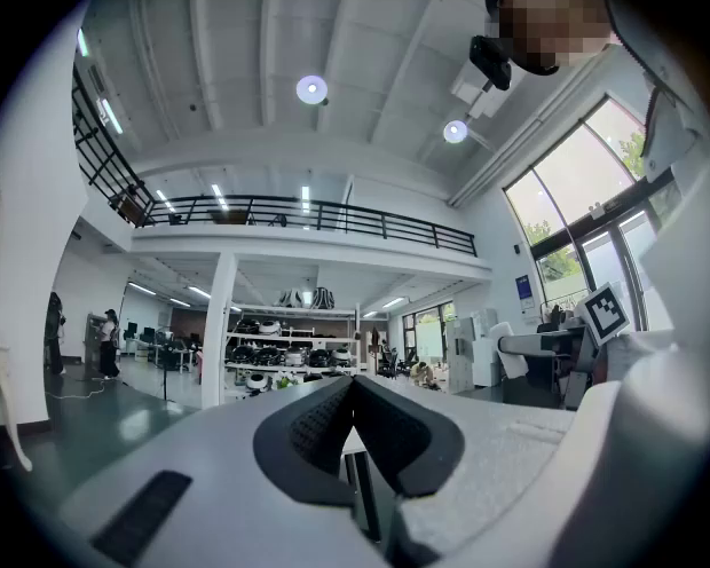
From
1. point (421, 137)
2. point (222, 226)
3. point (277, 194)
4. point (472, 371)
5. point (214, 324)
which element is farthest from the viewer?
point (277, 194)

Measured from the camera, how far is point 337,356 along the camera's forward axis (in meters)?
2.446

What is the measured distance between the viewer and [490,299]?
139.14 inches

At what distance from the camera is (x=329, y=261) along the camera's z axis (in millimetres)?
2684

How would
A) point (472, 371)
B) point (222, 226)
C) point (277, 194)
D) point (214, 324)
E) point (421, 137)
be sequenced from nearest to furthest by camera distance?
point (214, 324) → point (222, 226) → point (472, 371) → point (421, 137) → point (277, 194)

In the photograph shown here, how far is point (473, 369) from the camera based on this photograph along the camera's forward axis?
126.63 inches

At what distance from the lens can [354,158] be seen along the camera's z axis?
3.742 metres

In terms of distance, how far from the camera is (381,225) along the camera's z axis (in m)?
3.354

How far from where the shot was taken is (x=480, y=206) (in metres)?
3.865

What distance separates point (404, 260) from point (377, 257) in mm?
517

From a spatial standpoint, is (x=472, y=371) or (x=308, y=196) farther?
(x=308, y=196)

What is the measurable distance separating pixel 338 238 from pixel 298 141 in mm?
3157

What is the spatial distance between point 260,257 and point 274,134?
3595 mm

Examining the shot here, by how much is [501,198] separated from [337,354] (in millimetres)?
4981

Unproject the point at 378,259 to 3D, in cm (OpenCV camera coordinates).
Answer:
(38.7, -40.8, 283.6)

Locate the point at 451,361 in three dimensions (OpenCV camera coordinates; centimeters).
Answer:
(248.2, 197.1, 388.6)

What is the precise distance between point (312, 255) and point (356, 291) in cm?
233.8

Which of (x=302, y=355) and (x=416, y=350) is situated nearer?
(x=302, y=355)

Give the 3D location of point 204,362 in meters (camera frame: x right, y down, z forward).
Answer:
(-2.016, 1.042, 1.758)

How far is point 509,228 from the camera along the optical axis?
3.100 meters

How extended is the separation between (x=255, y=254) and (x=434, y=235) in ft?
11.681

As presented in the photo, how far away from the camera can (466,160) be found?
400.5cm

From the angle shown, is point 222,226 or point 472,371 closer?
point 222,226
